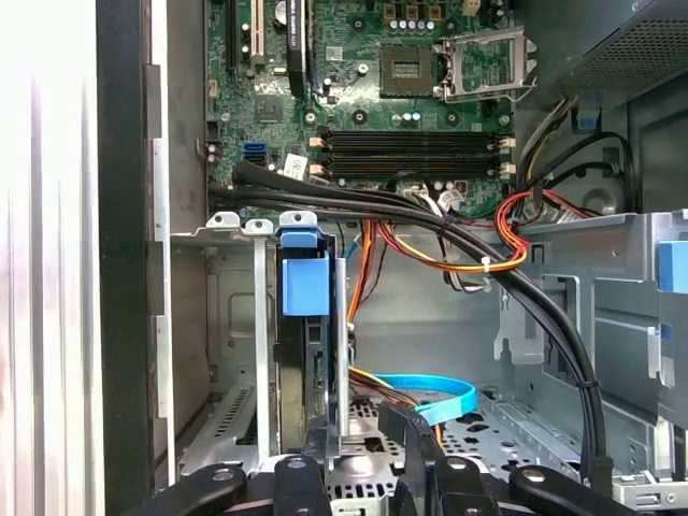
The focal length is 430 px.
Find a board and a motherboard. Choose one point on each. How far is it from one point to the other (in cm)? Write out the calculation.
Board: pixel (252, 104), depth ≈ 33.4 cm
Motherboard: pixel (326, 88), depth ≈ 33.5 cm
Gap across the image ≈ 6.0 cm
Depth gap = 33.5 - 33.4 = 0.1 cm
Distance = √(gap across the image² + depth gap²) = √(6.0² + 0.1²) = 6.0 cm
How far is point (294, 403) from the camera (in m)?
0.202
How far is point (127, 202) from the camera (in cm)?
17.6
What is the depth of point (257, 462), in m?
0.210
